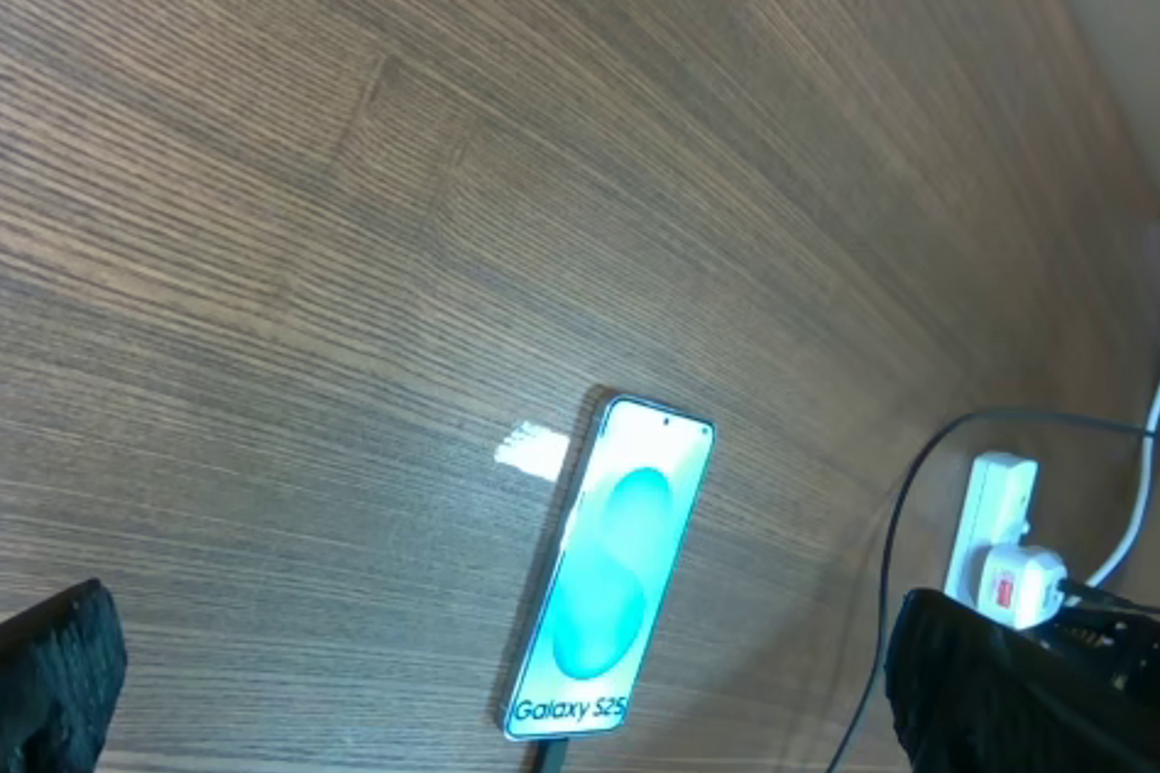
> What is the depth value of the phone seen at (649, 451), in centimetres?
33cm
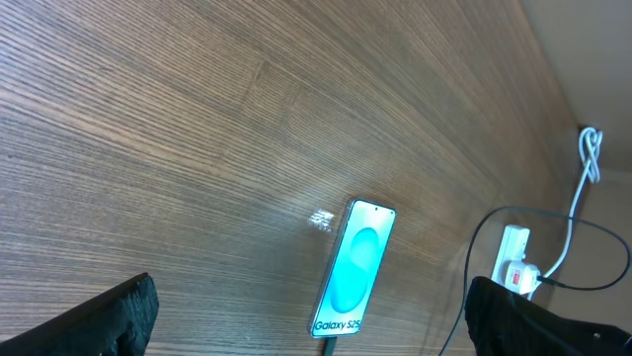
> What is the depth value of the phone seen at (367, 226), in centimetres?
33cm
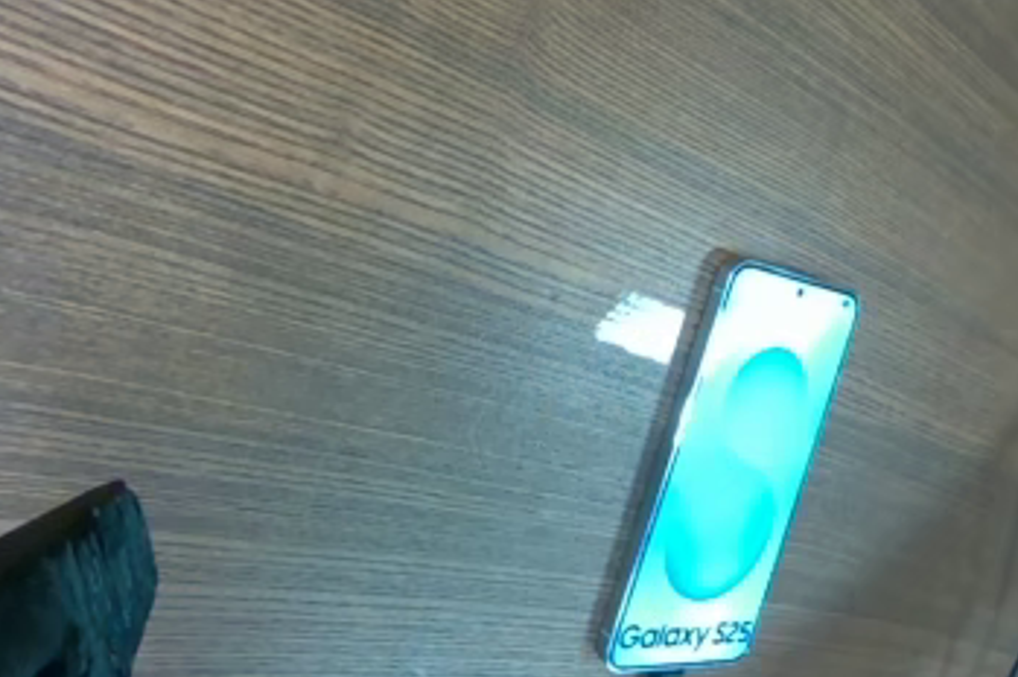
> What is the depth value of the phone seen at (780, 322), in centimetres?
33cm
